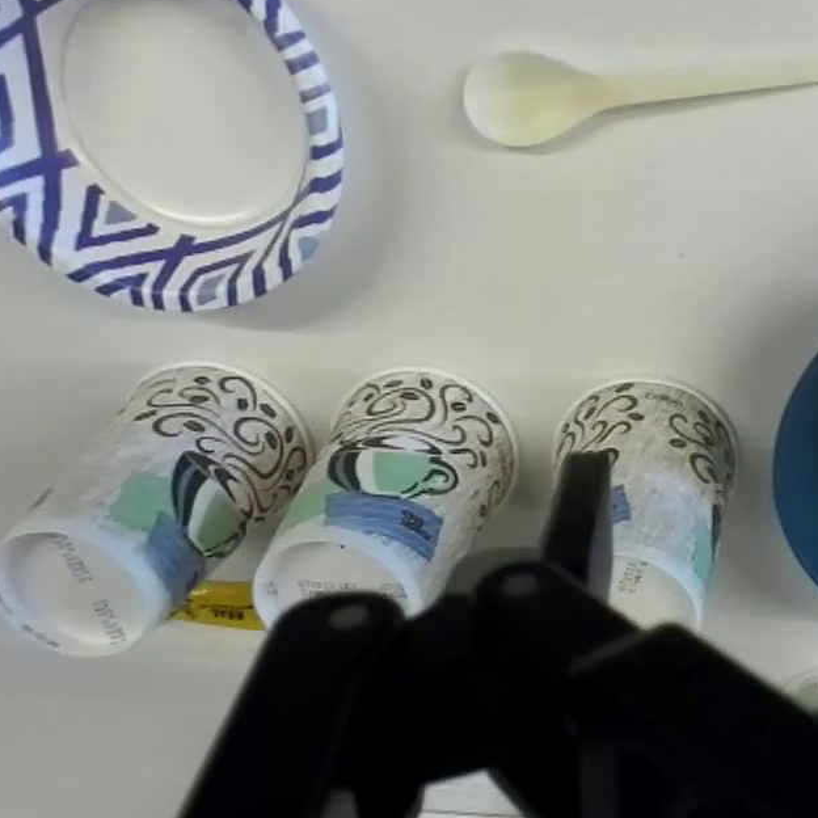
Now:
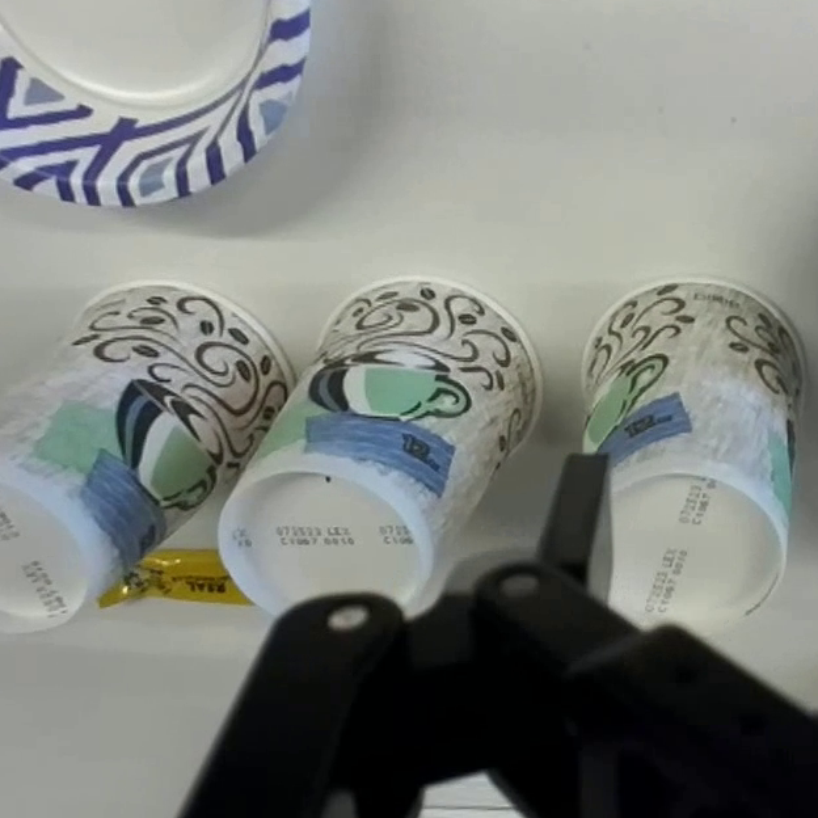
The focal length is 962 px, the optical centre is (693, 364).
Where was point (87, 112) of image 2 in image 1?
[154, 229]
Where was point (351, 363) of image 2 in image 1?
[363, 447]
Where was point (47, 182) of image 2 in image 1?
[123, 291]
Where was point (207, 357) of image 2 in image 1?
[243, 430]
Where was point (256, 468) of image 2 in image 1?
[285, 536]
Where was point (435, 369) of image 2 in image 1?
[430, 452]
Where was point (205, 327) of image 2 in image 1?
[241, 403]
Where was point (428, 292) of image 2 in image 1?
[426, 382]
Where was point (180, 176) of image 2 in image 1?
[230, 290]
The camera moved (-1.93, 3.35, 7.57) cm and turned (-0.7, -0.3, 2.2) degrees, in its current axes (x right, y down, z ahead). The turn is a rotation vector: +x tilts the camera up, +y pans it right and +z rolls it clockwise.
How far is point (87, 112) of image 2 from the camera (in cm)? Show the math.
Same point in image 1: (154, 229)
Lens distortion: small
With the camera's turn undone = (154, 229) rotated by (0.7, 0.3, -2.2) degrees = (155, 238)
Shift in y = 238 - 112 = 126 px
Pixels from centre = 238 - 364 = -126 px
Depth = (focal length × move down - pixels from centre × move ahead) / shift = (962 × 3.35 - (-126) × 7.57) / 126 = (3222.7 - (-953.82)) / 126 = 4176.52 / 126 = 33.1 cm
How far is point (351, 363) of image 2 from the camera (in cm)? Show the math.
Same point in image 1: (363, 447)
Lens distortion: small
With the camera's turn undone = (363, 447) rotated by (0.7, 0.3, -2.2) degrees = (372, 448)
Shift in y = 448 - 363 = 85 px
Pixels from centre = 448 - 364 = 84 px
Depth = (focal length × move down - pixels from centre × move ahead) / shift = (962 × 3.35 - 84 × 7.57) / 85 = (3222.7 - 635.88) / 85 = 2586.82 / 85 = 30.4 cm
